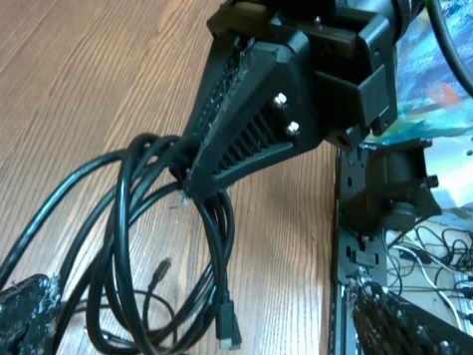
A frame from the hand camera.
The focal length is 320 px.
The gap between the jaw tips and the plug at (228, 330) is about 10.9 cm.
